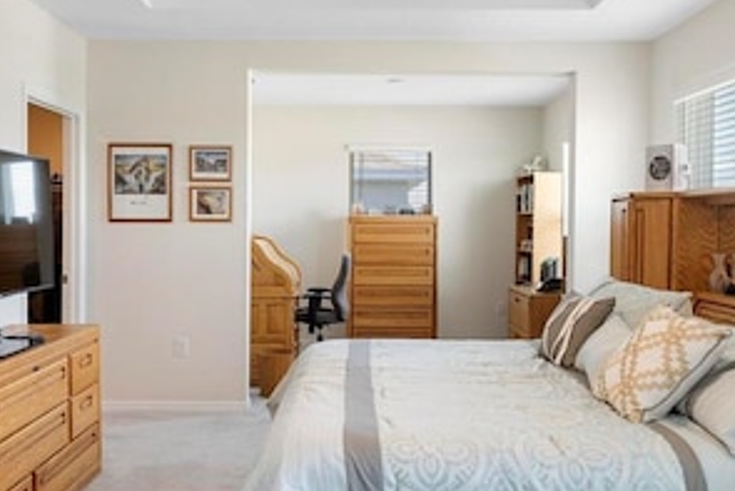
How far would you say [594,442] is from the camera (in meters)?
1.94

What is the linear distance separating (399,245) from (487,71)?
97.6 inches

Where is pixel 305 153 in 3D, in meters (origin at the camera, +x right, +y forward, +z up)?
(-0.65, 7.10, 0.95)

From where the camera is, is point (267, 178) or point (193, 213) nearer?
point (193, 213)

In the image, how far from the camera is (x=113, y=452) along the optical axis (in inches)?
153

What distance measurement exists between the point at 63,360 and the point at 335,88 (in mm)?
3817

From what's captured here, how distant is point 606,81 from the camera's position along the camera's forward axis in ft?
15.4

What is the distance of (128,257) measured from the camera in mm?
4740

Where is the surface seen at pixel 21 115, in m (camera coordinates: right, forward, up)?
(-1.92, 3.79, 0.72)

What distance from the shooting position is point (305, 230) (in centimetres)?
713

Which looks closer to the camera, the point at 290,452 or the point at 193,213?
the point at 290,452

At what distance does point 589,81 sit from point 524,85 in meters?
1.34

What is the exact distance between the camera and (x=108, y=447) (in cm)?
398

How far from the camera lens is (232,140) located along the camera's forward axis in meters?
4.70

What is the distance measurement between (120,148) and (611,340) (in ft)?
11.3

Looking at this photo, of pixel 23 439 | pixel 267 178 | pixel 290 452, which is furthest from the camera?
pixel 267 178

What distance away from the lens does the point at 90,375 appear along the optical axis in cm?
349

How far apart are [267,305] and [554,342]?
2.87m

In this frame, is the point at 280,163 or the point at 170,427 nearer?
the point at 170,427

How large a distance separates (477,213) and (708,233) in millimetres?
3767

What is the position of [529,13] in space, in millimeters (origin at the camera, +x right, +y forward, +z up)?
(940, 4065, 1354)

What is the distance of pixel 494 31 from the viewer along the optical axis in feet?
14.4

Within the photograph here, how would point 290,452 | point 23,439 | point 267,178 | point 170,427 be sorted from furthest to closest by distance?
point 267,178 → point 170,427 → point 23,439 → point 290,452
